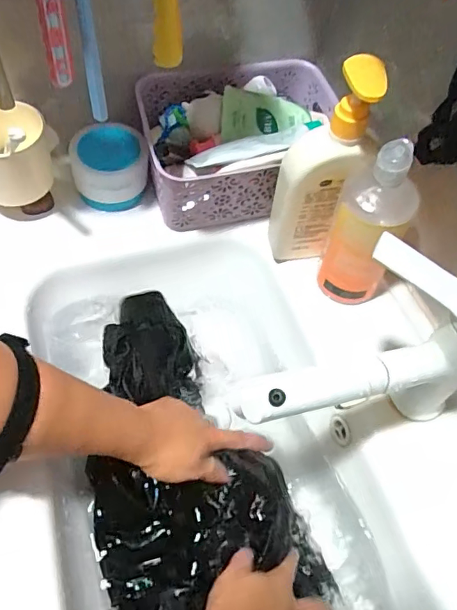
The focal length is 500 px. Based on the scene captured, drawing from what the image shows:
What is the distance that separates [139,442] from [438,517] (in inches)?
10.67

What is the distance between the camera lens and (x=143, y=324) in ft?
1.756

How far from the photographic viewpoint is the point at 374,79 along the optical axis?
1.275 feet

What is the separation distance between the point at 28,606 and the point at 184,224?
0.393 meters

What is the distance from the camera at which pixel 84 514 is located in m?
0.454

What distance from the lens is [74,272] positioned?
554mm

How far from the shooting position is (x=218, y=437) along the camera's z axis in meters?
0.499

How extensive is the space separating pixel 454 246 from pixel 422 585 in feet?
0.988

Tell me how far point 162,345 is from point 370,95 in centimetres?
31.7

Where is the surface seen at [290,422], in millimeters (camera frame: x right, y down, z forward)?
(70, 133, 580)

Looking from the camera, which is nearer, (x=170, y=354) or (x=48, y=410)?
(x=48, y=410)

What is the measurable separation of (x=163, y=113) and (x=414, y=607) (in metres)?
0.560

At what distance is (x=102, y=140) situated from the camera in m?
0.559

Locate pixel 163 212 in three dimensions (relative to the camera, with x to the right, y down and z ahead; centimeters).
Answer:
(-7.6, -10.9, 56.9)

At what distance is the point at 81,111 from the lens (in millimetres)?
622

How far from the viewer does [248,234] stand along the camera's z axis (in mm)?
606

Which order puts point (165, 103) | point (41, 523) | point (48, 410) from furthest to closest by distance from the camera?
point (165, 103)
point (41, 523)
point (48, 410)

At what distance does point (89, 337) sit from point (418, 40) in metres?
0.470

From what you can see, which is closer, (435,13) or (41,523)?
(41,523)

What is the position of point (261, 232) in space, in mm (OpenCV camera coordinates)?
(39, -90, 606)

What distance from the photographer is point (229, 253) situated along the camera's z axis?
0.612 meters

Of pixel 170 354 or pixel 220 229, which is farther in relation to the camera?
pixel 220 229

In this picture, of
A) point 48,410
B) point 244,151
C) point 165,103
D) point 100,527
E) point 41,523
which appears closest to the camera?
point 48,410
